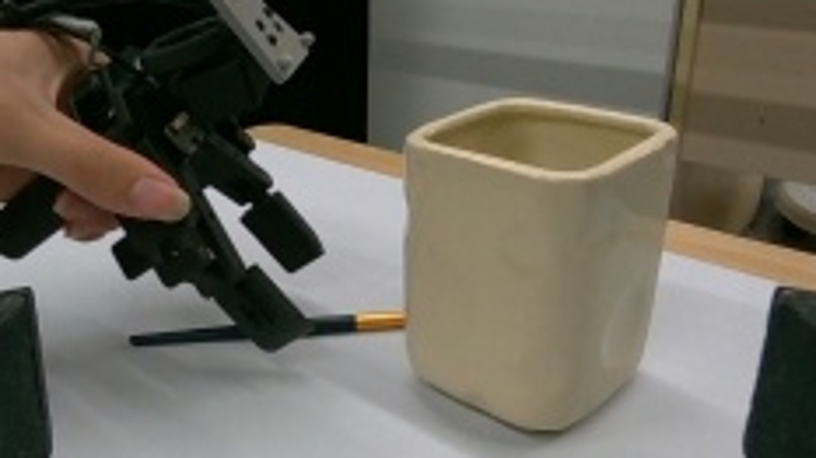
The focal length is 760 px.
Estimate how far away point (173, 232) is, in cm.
29.5
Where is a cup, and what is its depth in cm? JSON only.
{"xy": [537, 260], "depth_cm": 25.0}
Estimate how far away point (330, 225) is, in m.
0.491
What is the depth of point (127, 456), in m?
0.291
